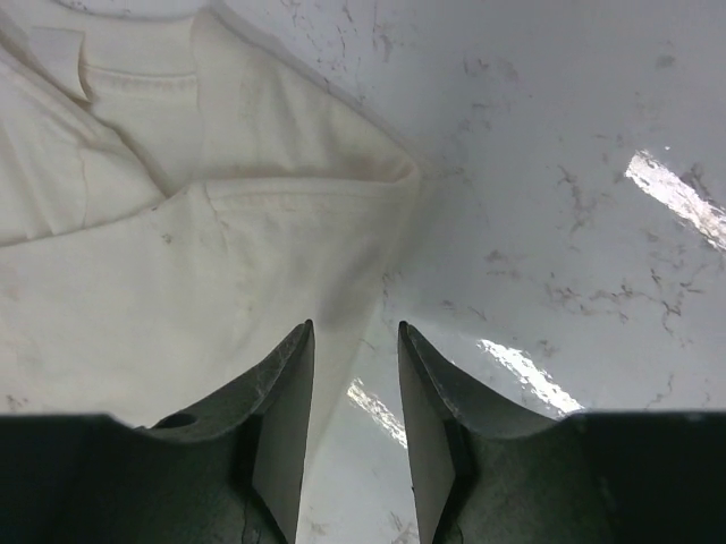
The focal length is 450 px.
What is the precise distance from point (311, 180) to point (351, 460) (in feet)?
0.408

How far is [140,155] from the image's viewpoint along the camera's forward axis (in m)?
0.192

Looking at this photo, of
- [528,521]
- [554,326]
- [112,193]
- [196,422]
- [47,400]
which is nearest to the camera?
[528,521]

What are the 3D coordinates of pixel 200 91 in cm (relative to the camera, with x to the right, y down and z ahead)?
(-6.2, -7.0, 16.9)

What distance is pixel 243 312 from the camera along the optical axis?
19.0 centimetres

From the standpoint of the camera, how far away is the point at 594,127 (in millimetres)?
121

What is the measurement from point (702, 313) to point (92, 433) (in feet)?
0.487

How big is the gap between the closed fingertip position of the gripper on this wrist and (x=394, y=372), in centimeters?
3.4

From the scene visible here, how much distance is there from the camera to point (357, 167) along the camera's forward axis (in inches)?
6.00

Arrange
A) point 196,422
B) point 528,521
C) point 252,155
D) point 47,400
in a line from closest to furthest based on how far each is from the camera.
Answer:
point 528,521 → point 196,422 → point 252,155 → point 47,400

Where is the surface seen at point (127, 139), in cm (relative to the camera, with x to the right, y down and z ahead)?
(-10.2, -5.8, 19.2)

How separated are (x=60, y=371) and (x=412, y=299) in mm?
226

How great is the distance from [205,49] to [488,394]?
0.506 feet

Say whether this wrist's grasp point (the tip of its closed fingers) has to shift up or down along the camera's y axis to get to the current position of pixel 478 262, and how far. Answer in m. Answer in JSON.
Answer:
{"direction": "up", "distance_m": 0.024}

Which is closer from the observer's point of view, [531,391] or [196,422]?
[196,422]

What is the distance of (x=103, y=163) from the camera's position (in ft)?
0.662

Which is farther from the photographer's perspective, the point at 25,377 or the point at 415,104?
the point at 25,377

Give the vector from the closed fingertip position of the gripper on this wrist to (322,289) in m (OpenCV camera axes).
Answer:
(-0.013, -0.014, 0.019)

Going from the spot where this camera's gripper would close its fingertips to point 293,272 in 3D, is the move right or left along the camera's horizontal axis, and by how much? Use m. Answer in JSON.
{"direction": "left", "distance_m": 0.024}

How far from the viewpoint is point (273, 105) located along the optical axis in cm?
15.8

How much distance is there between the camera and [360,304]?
168mm

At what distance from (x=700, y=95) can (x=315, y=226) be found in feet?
0.383

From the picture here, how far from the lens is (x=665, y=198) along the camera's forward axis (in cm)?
11.9

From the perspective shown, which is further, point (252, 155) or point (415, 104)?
point (252, 155)

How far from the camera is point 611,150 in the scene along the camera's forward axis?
0.121 metres

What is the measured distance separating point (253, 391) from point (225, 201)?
0.341 ft

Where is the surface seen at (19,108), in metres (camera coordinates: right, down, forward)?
(-0.166, -0.080, 0.213)
